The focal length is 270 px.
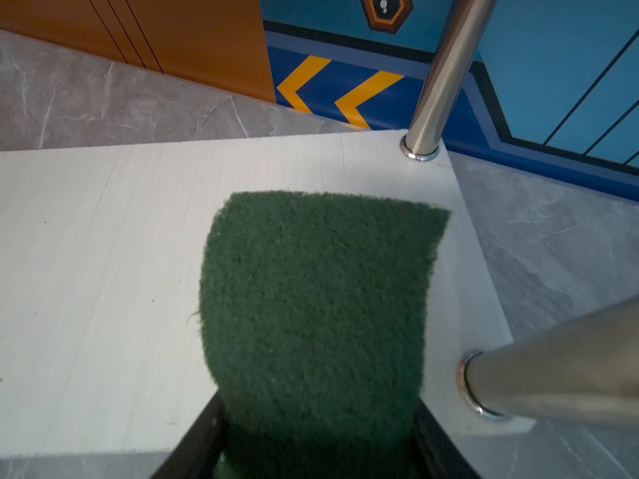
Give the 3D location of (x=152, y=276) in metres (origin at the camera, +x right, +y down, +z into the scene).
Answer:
(-0.108, 0.022, 0.175)

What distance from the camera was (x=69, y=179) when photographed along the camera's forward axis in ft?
0.705

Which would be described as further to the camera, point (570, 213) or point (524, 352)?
point (570, 213)

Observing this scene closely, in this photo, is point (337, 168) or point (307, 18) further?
point (307, 18)

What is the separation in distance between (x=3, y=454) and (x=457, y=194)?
29.4cm

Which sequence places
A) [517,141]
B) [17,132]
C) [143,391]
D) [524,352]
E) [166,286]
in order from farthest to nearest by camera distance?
[17,132], [517,141], [166,286], [143,391], [524,352]

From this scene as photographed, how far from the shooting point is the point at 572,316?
215mm

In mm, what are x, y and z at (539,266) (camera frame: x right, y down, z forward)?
(193, 22, 234)

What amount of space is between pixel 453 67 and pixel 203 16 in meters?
0.320

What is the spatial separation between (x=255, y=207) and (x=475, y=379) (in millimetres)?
129

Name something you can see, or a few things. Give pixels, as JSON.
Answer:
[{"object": "green-topped sponge", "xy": [320, 306]}]

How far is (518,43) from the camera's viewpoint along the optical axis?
0.227 meters

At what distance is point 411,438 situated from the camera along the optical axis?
70 millimetres

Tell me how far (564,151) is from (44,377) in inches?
17.85

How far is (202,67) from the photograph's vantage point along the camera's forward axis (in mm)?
385

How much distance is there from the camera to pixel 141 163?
0.723ft

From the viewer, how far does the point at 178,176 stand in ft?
0.698

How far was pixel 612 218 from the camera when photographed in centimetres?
25.2
